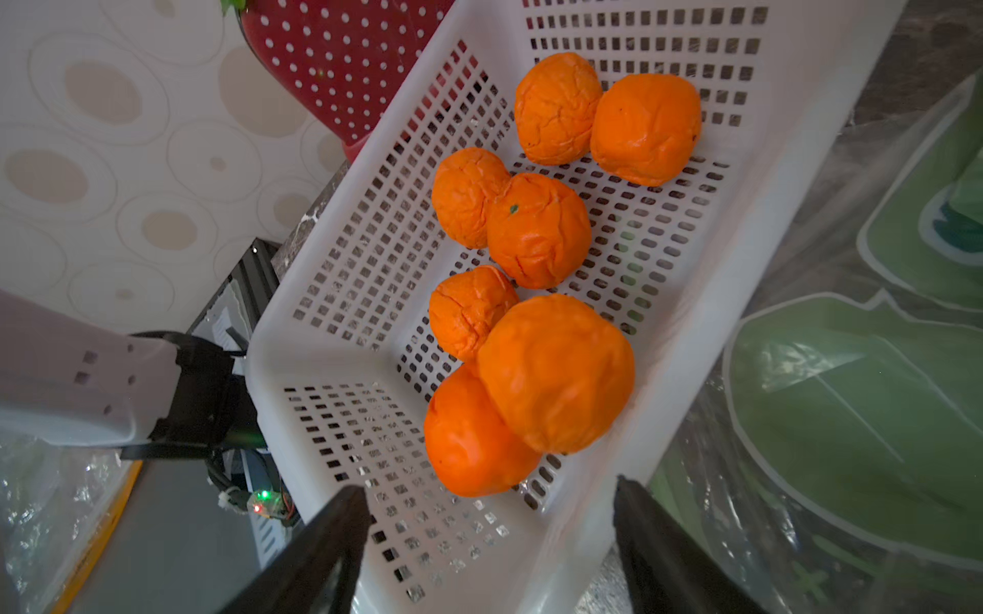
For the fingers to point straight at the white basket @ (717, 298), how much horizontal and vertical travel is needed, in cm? right 7.9 centimeters and up 3.6 centimeters
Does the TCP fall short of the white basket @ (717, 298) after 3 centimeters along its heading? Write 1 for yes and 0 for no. 1
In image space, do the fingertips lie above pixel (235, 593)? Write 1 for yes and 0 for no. 1
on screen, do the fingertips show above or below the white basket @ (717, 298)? below
